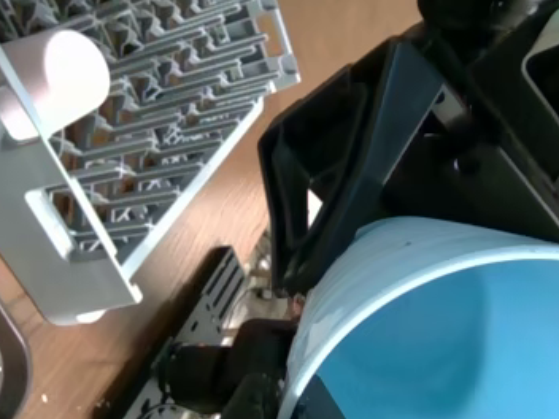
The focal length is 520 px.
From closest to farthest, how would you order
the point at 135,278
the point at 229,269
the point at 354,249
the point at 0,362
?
the point at 354,249 → the point at 0,362 → the point at 135,278 → the point at 229,269

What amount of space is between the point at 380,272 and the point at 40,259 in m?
0.36

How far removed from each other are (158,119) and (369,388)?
16.28 inches

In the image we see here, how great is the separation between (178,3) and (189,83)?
12.2cm

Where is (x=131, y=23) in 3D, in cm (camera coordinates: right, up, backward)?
(-15.9, 19.9, -55.1)

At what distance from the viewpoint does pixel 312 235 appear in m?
0.14

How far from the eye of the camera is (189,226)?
0.64 metres

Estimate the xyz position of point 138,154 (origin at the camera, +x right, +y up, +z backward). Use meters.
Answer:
(-0.150, 0.058, -0.548)

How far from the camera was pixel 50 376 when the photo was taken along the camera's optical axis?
1.402 feet

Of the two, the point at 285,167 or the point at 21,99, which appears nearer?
the point at 285,167

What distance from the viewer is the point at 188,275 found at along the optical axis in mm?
627

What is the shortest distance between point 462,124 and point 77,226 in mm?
305

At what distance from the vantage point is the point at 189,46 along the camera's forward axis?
0.65m

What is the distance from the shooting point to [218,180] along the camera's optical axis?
0.72m

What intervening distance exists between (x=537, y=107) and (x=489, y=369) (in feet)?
0.27

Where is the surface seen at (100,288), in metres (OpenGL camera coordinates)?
(-0.137, -0.060, -0.391)

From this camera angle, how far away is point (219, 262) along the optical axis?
668 mm

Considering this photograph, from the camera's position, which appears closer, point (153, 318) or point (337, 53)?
point (153, 318)

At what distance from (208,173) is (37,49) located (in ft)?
1.01

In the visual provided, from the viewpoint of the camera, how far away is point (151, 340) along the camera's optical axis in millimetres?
551

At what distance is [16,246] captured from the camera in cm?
38.9

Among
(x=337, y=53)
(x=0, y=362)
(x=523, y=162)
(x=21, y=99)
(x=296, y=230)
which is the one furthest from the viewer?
(x=337, y=53)

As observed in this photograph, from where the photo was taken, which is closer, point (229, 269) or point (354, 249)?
point (354, 249)
